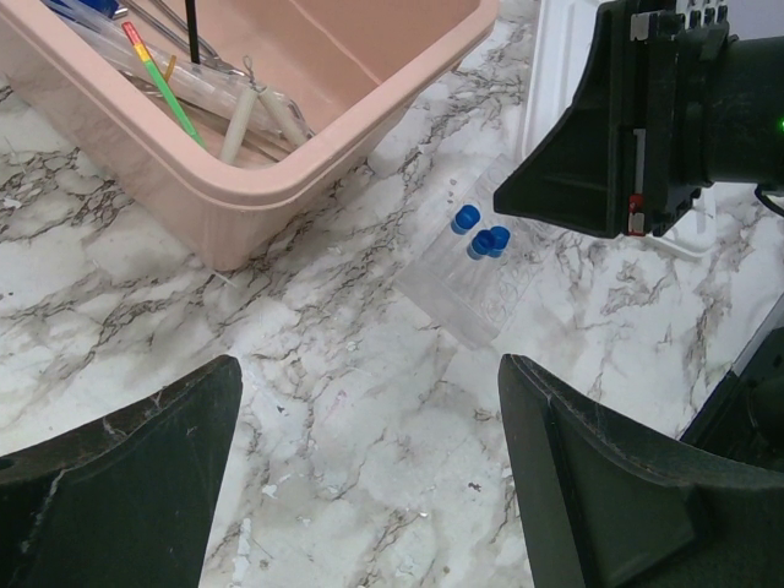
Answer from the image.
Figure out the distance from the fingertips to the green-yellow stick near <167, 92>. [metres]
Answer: 0.251 m.
